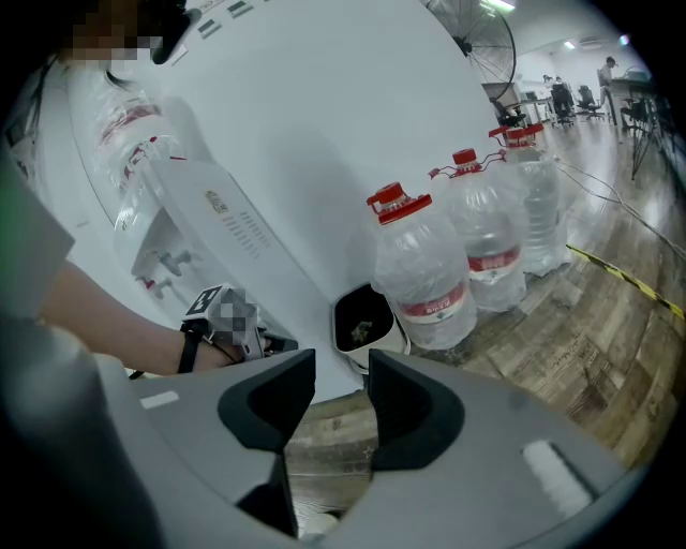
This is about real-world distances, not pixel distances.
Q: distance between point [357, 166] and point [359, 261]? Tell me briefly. About 30.5 centimetres apart.
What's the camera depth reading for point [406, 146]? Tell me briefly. Around 39.8 centimetres.
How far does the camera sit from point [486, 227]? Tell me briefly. Close to 31.7 centimetres.
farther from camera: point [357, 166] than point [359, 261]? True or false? false
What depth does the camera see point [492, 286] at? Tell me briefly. I'd say 38.9 centimetres.
